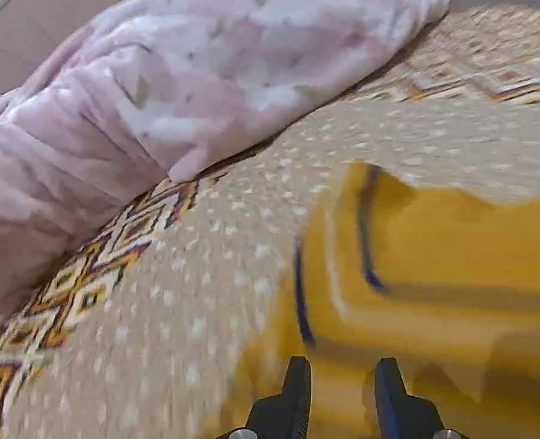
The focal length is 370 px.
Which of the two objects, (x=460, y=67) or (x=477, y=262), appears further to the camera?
(x=460, y=67)

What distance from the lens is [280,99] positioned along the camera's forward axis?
564mm

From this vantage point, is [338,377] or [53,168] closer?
[338,377]

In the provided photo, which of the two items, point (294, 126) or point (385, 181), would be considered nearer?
point (385, 181)

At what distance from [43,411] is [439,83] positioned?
0.71 meters

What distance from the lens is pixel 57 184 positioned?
497mm

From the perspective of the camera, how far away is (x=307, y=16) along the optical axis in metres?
0.58

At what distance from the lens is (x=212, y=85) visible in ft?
1.70

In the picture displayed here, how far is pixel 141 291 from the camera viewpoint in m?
0.37

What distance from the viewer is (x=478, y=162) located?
1.100 feet

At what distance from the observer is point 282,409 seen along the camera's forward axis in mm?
90

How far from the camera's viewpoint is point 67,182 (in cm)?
50.5

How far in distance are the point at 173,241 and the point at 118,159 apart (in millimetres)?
223

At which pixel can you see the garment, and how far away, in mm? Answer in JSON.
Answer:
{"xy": [466, 266], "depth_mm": 170}

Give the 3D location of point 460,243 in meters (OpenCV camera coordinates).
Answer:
(0.106, 0.012, 0.187)

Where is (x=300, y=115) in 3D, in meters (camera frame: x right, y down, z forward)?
(0.045, -0.169, 0.586)

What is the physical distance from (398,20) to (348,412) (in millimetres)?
816

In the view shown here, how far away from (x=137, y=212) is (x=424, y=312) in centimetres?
48.9

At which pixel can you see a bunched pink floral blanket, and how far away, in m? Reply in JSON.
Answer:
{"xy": [165, 97], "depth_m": 0.506}
